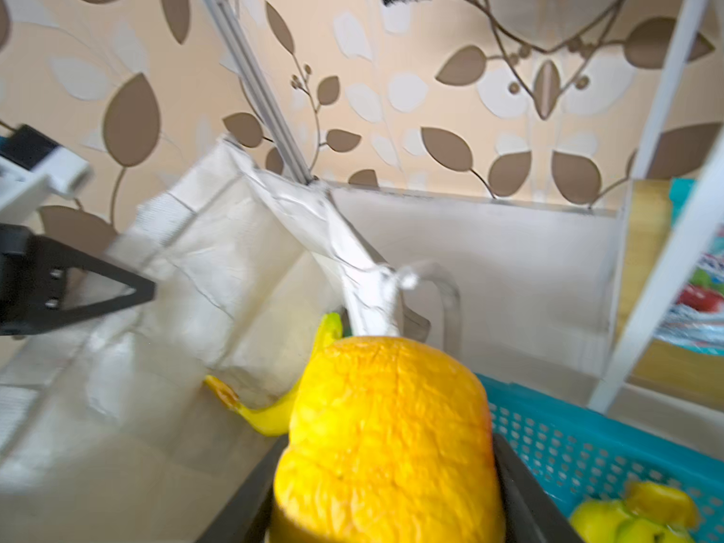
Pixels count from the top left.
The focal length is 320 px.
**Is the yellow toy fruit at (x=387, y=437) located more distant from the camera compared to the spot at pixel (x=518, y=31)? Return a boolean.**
False

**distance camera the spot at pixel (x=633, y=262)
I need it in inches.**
About 9.2 inches

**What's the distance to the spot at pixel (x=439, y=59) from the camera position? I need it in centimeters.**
About 48.8 centimeters

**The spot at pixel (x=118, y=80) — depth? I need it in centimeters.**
About 57.3 centimeters

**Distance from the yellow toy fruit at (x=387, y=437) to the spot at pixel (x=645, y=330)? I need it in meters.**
About 0.167 meters

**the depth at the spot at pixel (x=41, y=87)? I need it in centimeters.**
About 51.0 centimeters

